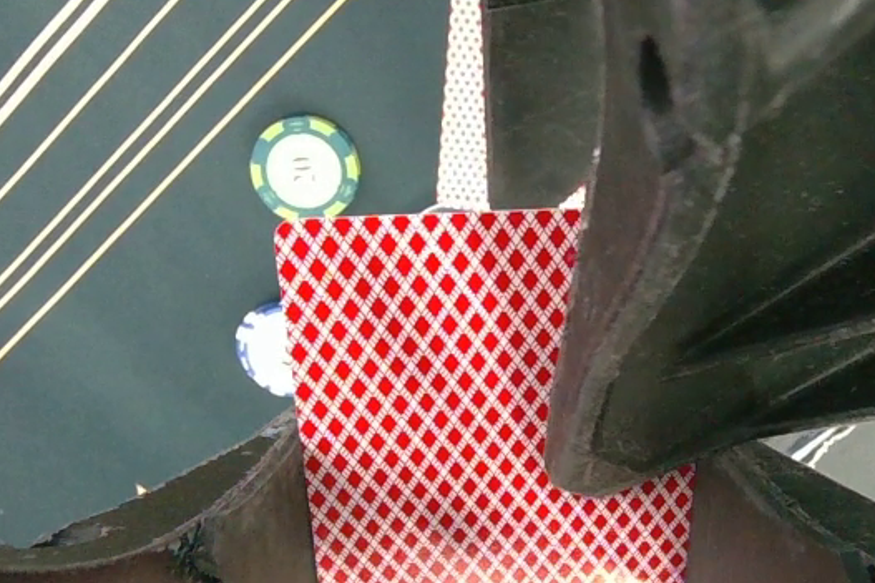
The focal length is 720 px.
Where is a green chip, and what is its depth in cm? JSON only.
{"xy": [306, 166], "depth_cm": 27.1}
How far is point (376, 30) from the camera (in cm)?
26.3
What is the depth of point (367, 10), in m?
0.26
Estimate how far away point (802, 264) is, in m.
0.07
